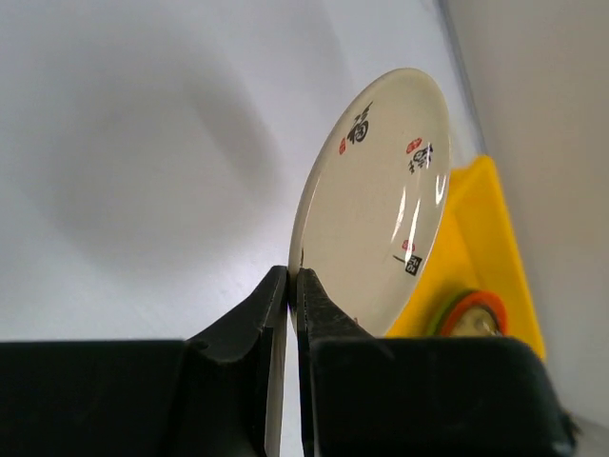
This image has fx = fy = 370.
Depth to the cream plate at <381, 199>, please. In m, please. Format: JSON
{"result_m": 0.201}

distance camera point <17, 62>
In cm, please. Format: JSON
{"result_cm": 20.2}

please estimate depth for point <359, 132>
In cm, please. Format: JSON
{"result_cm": 15.9}

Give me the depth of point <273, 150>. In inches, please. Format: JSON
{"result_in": 12.1}

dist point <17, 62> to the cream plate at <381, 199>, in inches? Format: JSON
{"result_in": 8.4}

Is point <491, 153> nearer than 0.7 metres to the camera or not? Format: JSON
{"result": true}

